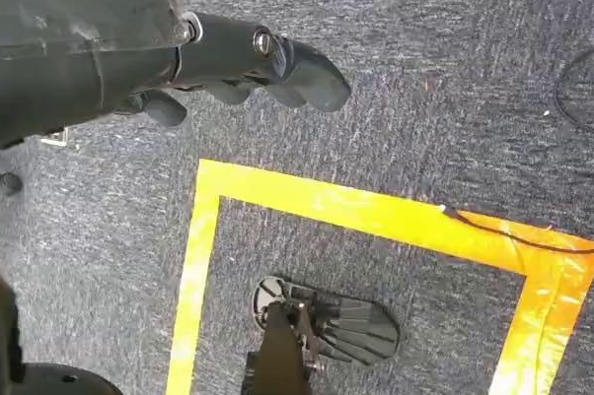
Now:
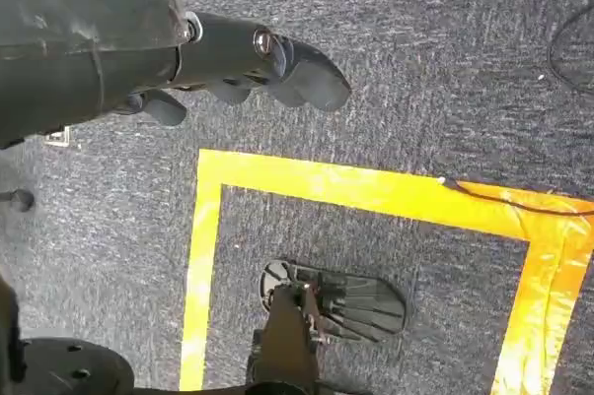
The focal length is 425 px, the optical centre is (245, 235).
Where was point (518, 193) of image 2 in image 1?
[517, 226]
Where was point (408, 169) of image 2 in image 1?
[408, 195]
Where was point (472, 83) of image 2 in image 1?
[477, 113]
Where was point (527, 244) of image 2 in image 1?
[523, 278]
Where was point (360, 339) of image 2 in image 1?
[352, 361]
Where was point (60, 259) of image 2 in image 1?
[51, 259]
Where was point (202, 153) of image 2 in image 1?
[202, 163]
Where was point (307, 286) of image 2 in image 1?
[301, 305]
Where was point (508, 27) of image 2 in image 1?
[517, 61]
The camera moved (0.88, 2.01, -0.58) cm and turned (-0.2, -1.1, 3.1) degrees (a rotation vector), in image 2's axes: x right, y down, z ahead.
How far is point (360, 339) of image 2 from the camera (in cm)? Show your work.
Match in image 1: (352, 361)
Lens distortion: small
Without the rotation = (352, 361) rotated by (0.2, 1.1, -3.1) degrees = (367, 354)
Parallax in y = 354 - 339 = 15 px
Pixels from centre = 354 - 235 = 119 px
Depth = (focal length * move down - pixels from centre * move ahead) / parallax = (425 * 2.01 - 119 * (-0.58)) / 15 = (854.25 - (-69.02)) / 15 = 923.27 / 15 = 61.6 cm
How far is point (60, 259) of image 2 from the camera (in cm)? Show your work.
Match in image 1: (51, 259)
Lens distortion: small
Without the rotation = (51, 259) rotated by (0.2, 1.1, -3.1) degrees = (62, 267)
Parallax in y = 267 - 259 = 8 px, too small to triangulate
Estimated depth: about 106.3 cm
